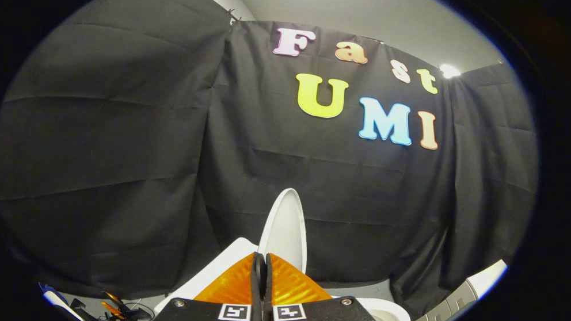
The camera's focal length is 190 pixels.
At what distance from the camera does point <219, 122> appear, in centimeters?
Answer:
approx. 97.5 centimeters
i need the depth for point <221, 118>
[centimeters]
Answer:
approx. 98.0 centimeters
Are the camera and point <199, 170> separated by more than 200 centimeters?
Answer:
no
